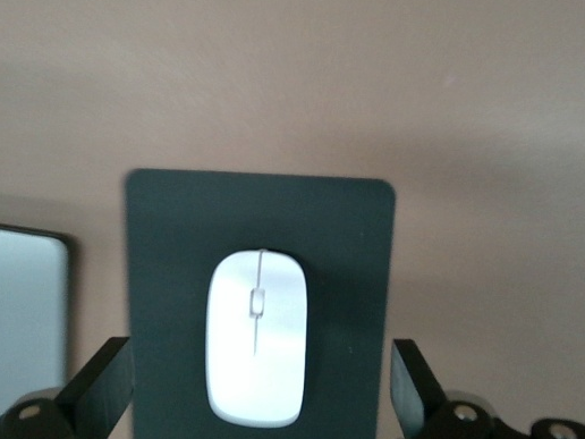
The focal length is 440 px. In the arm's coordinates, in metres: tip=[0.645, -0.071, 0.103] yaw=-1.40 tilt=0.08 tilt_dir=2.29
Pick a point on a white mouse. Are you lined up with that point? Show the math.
White mouse: at (256, 298)
Spot straight below the gripper: (282, 285)
Offset right in the picture ≈ -0.015 m
Offset up in the picture ≈ -0.007 m
Picture right, in the arm's axes = (cos(yaw), sin(yaw)) = (cos(-1.40), sin(-1.40)) = (0.170, -0.985)
Picture up, in the arm's axes = (-sin(yaw), cos(yaw)) = (0.985, 0.170)
Move = offset right * picture right + offset up * picture up = -0.015 * (0.170, -0.985) + (-0.007) * (0.985, 0.170) = (-0.009, 0.014) m
New position = tip + move = (0.645, -0.071) + (-0.009, 0.014) = (0.636, -0.057) m
Distance to move = sqrt((-0.009)^2 + 0.014^2) = 0.017 m
Lined up (within 0.02 m)? 0.017 < 0.02, so yes
